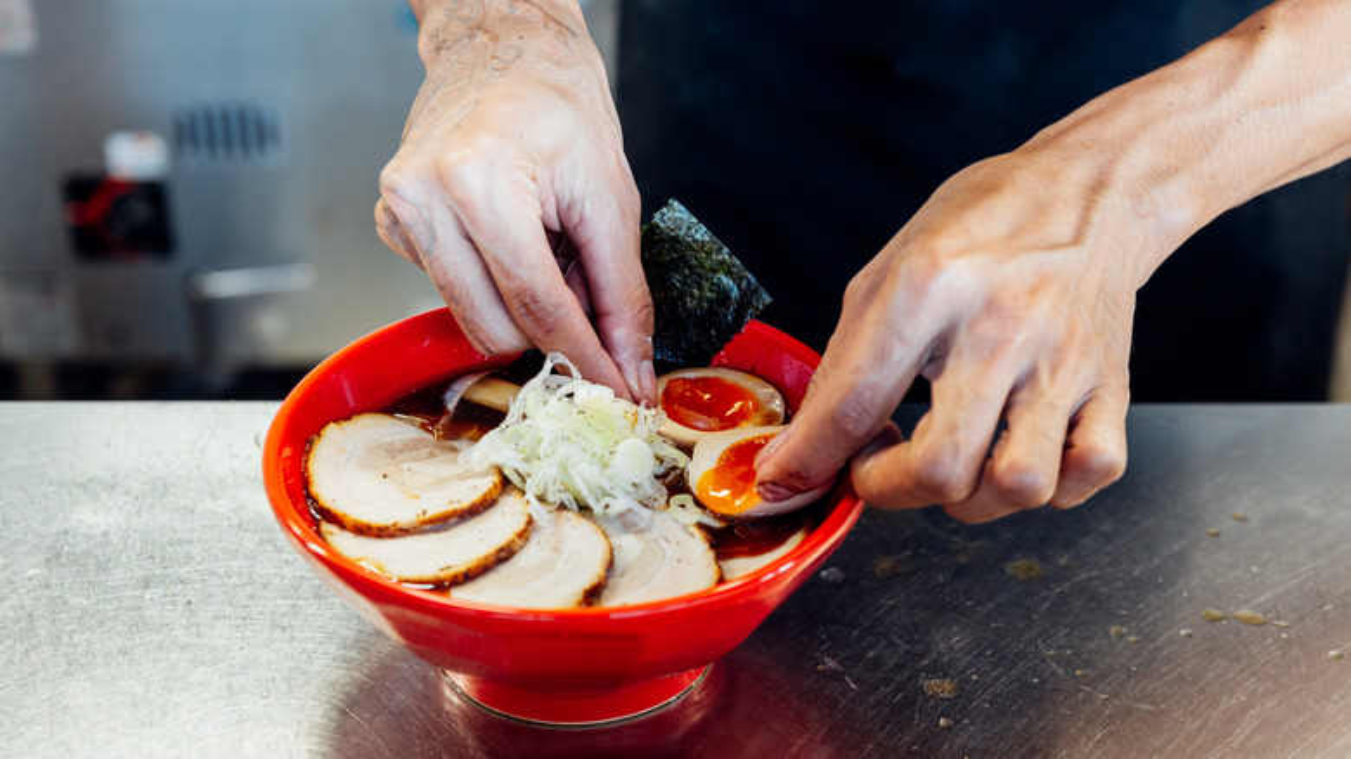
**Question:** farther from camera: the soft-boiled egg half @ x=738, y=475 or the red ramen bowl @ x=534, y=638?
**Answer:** the soft-boiled egg half

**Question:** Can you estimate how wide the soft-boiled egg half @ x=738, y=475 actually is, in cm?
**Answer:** roughly 3.7 cm

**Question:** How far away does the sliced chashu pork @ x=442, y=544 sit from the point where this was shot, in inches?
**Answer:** Looks like 19.3 in.

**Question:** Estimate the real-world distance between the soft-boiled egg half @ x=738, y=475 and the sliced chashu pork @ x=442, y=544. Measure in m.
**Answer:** Around 0.117 m.

